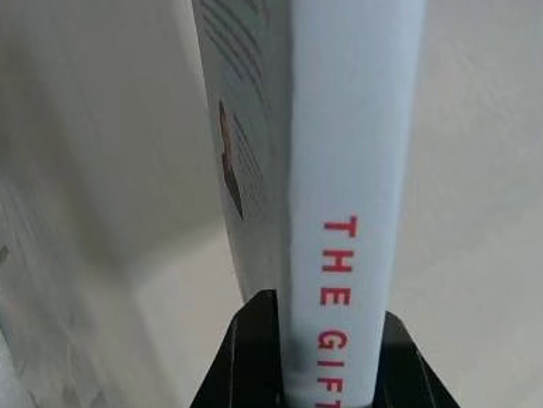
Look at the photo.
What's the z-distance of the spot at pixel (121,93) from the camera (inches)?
Roughly 11.7 inches from the viewpoint.
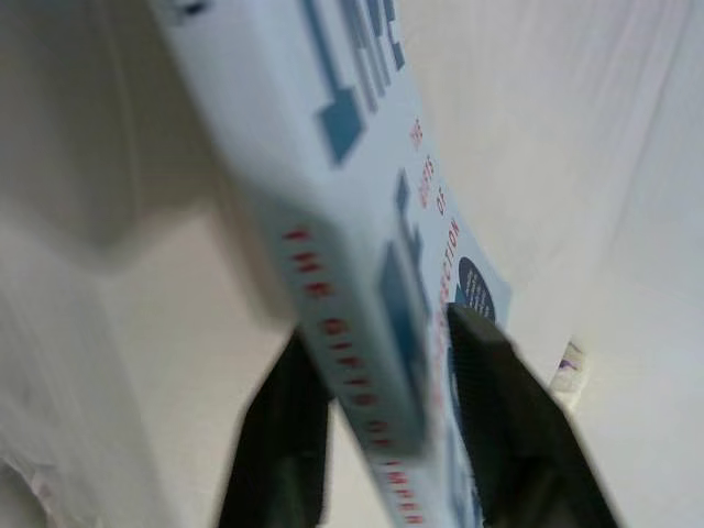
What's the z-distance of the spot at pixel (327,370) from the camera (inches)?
Roughly 2.8 inches from the viewpoint.
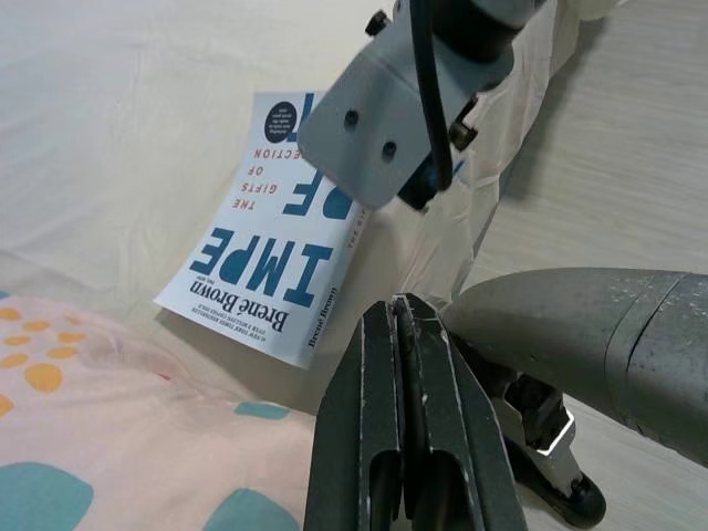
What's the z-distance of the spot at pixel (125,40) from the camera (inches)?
Roughly 21.3 inches from the viewpoint.
